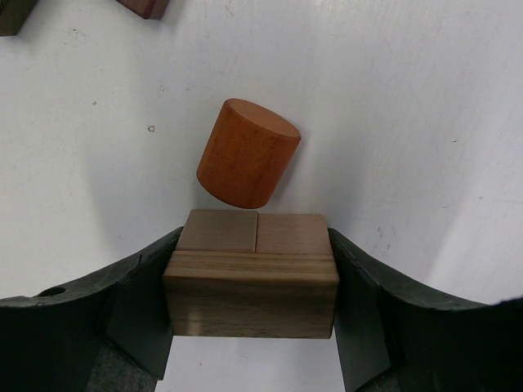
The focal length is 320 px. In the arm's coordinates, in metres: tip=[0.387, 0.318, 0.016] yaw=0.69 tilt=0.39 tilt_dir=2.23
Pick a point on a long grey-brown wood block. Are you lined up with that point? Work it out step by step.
Long grey-brown wood block: at (251, 294)
Spot straight below the gripper: (256, 234)
Gap right in the image: about -0.001 m
Gap up in the image: about 0.006 m (as if seen from straight overhead; perspective puts the point's pixel below the landing spot)
Image right, in the arm's axes = (cos(yaw), sin(yaw)) = (cos(0.69), sin(0.69)) = (0.771, 0.637)
Image up, in the arm's axes = (-sin(yaw), cos(yaw)) = (-0.637, 0.771)
Move = gap right * image right + gap up * image up = -0.001 * (0.771, 0.637) + 0.006 * (-0.637, 0.771) = (-0.005, 0.004) m
New position = tip + move = (0.387, 0.318) + (-0.005, 0.004) = (0.382, 0.322) m
Length of the move = sqrt((-0.005)^2 + 0.004^2) = 0.006 m
Lined up (within 0.02 m)? 0.006 < 0.02, so yes
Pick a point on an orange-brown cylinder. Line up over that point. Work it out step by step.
Orange-brown cylinder: at (248, 153)
Spot straight below the gripper: (256, 234)
Gap right in the image: about -0.001 m
Gap up in the image: about 0.049 m
Image right, in the arm's axes = (cos(yaw), sin(yaw)) = (cos(0.69), sin(0.69)) = (0.771, 0.637)
Image up, in the arm's axes = (-sin(yaw), cos(yaw)) = (-0.637, 0.771)
Move = gap right * image right + gap up * image up = -0.001 * (0.771, 0.637) + 0.049 * (-0.637, 0.771) = (-0.032, 0.037) m
New position = tip + move = (0.387, 0.318) + (-0.032, 0.037) = (0.355, 0.355) m
Length of the move = sqrt((-0.032)^2 + 0.037^2) = 0.049 m
Lined up to begin with (within 0.02 m)? 0.049 >= 0.02, so no
